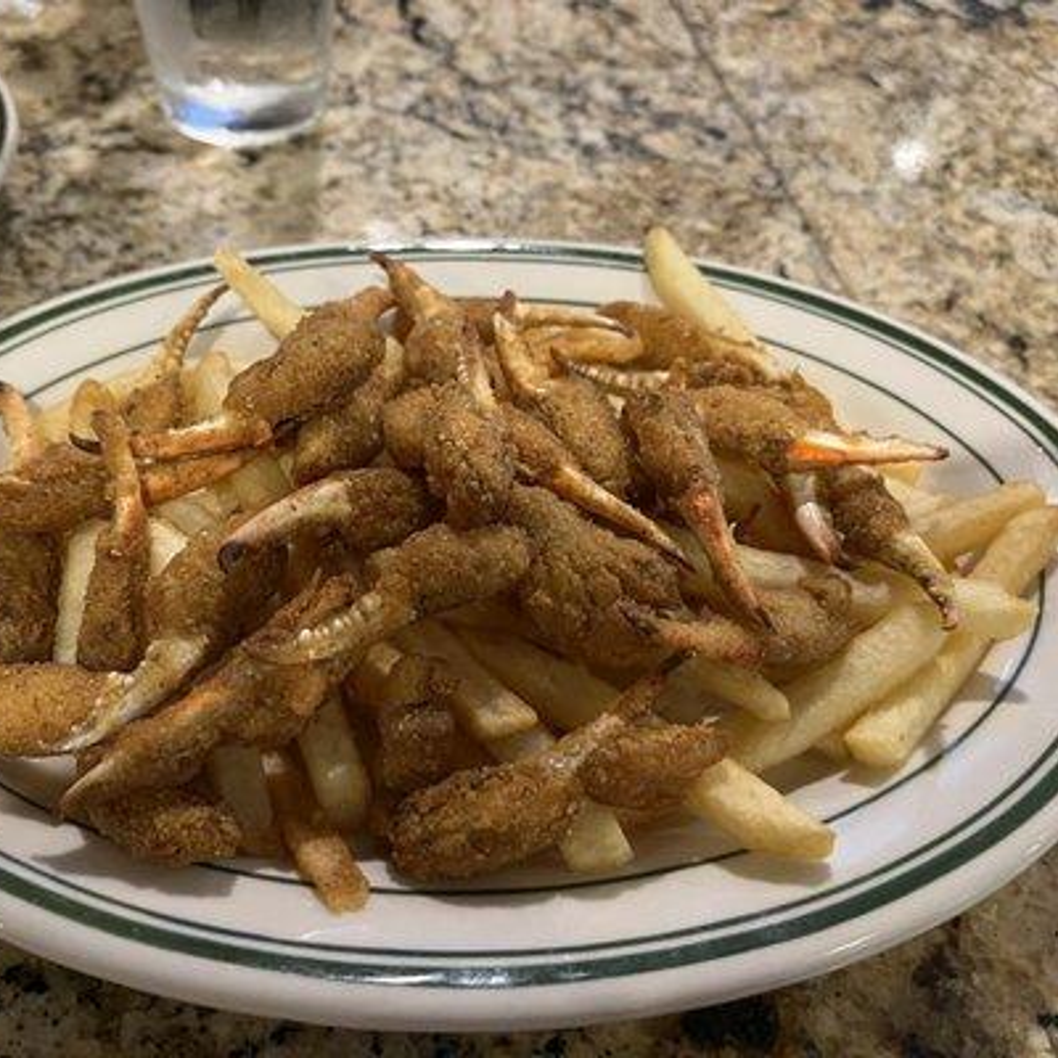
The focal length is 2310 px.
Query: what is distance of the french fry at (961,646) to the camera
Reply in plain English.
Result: Estimated at 473 mm.
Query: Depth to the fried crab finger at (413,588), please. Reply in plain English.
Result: Somewhere near 445 mm.
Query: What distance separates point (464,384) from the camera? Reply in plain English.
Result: It's 485 mm away.
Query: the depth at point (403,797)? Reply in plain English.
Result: It's roughly 456 mm from the lens.
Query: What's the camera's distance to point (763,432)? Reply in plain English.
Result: Looks like 478 mm.
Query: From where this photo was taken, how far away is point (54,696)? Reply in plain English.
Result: Roughly 449 mm.
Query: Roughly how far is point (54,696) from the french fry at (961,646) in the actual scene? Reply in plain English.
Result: Just about 184 mm.
